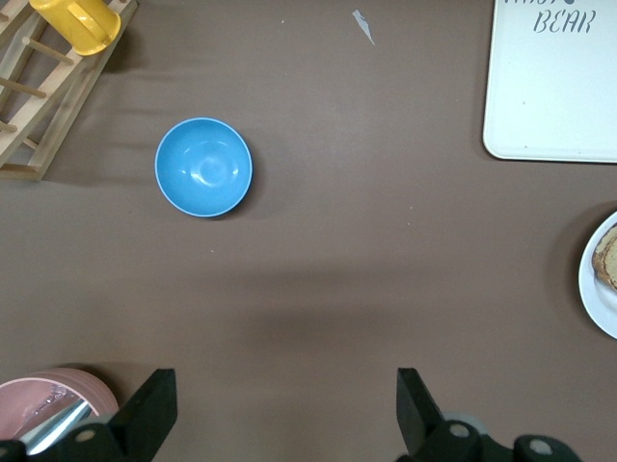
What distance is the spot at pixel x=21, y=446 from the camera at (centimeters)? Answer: Roughly 9.9 centimeters
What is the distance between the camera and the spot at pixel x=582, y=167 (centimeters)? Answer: Roughly 54.5 centimeters
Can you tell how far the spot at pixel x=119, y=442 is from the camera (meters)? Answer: Roughly 0.109 meters
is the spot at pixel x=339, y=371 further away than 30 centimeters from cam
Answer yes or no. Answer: Yes
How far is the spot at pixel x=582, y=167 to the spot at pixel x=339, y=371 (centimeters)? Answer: Roughly 47.6 centimeters
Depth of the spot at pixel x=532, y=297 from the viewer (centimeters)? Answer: Roughly 56.9 centimeters
